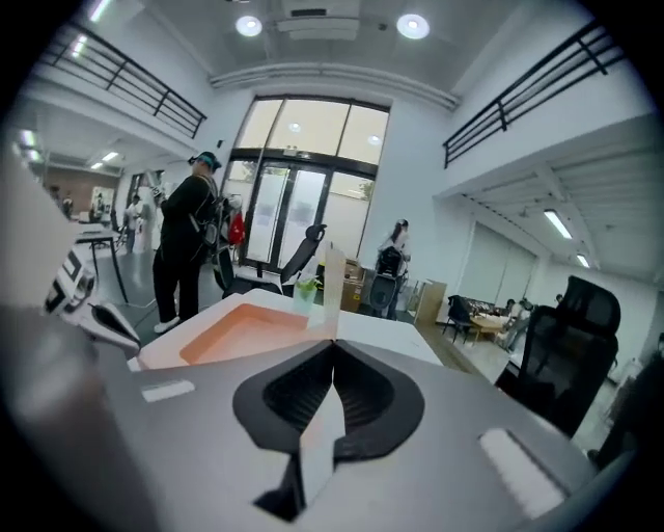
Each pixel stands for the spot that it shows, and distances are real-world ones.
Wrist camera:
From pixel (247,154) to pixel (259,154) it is 1.1 feet.
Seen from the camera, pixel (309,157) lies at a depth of 9.3 feet.
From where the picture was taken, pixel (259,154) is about 9.3 feet away.
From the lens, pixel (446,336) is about 7.9 feet away.
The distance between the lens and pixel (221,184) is 9.5 feet.
